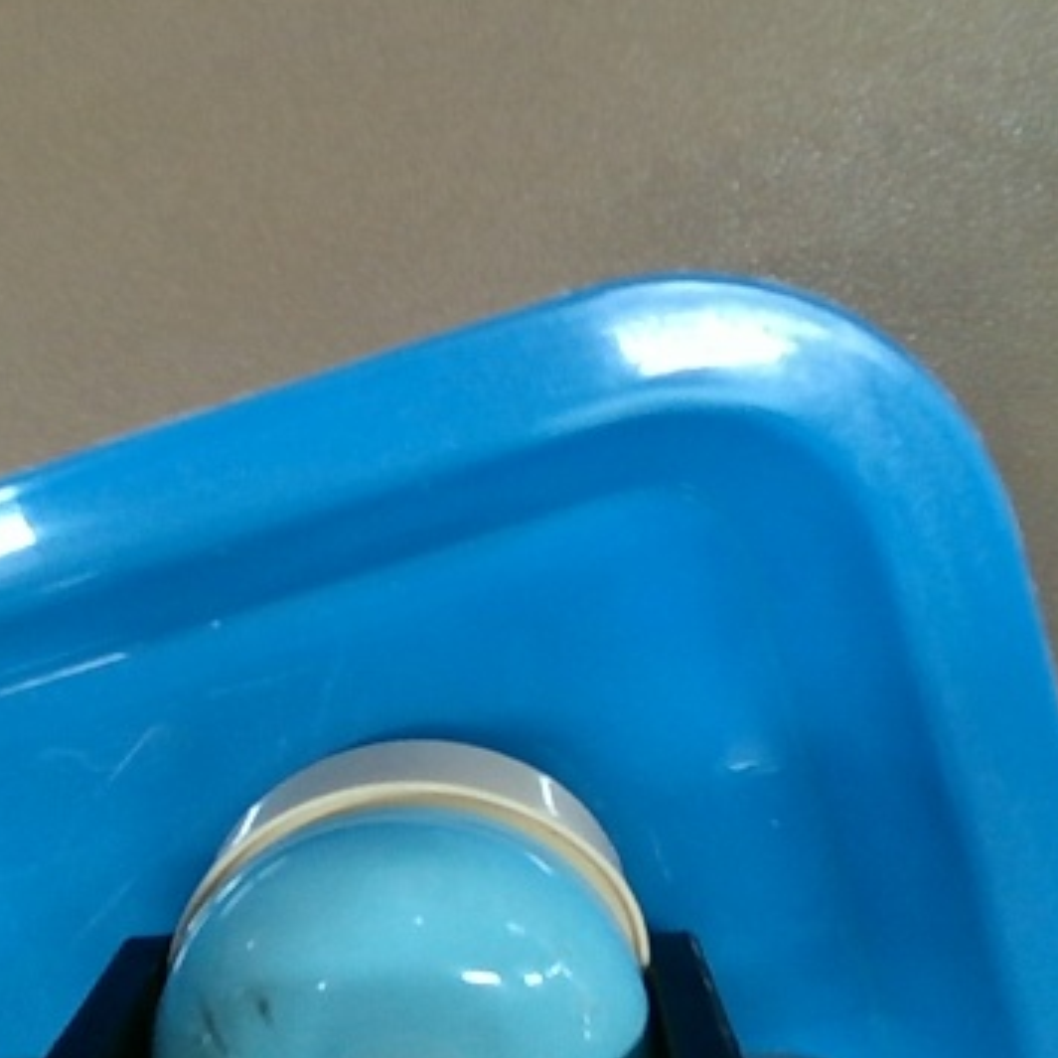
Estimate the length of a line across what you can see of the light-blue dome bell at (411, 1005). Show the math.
Real span: about 5.4 cm
Edge pixels: (159, 1005), (648, 1005)
Apparent span = 648 - 159 = 489 px
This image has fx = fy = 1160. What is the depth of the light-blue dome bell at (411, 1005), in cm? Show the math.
Distance = focal length * real span / apparent span = 1160 * 5.4 / 489 = 12.8 cm
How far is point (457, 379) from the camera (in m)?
0.117
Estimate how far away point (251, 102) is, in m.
0.150
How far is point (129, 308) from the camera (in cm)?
15.4
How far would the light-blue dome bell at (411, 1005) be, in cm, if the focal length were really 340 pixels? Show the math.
Distance = focal length * real span / apparent span = 340 * 5.4 / 489 = 3.8 cm
